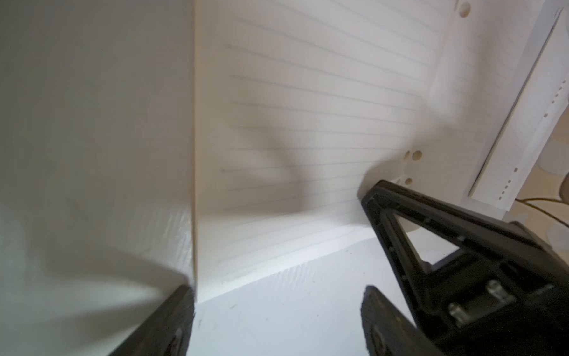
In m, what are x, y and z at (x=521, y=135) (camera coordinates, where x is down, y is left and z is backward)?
(-0.056, -0.332, -0.308)

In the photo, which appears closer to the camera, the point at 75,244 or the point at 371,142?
the point at 75,244

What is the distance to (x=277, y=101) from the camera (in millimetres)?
86

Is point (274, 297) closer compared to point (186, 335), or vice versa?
point (186, 335)

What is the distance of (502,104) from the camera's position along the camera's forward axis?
0.766 ft

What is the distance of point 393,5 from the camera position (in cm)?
10.1

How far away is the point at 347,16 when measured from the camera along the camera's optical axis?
0.294 ft

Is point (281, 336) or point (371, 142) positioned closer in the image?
point (371, 142)

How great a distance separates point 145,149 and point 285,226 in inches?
2.90

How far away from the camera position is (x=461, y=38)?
0.141 m

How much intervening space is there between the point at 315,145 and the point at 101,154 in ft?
0.271

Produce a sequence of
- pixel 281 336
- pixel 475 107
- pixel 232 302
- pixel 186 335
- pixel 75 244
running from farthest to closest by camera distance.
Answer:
pixel 475 107 > pixel 281 336 > pixel 232 302 > pixel 186 335 > pixel 75 244

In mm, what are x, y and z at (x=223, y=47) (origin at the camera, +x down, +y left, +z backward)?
(-41, 20, -69)

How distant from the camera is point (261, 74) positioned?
7.9 centimetres

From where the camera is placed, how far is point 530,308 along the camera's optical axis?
9.3 centimetres

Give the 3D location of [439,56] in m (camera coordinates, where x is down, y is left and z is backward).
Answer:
(-0.071, -0.096, -0.134)

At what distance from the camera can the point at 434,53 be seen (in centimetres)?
13.0

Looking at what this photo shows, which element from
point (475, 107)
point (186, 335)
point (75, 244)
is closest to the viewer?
point (75, 244)

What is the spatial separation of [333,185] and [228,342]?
103 millimetres

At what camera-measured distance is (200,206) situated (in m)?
0.084

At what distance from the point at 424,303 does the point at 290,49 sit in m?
0.138

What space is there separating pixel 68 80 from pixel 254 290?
0.112 metres

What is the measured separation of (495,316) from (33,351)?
0.183 metres
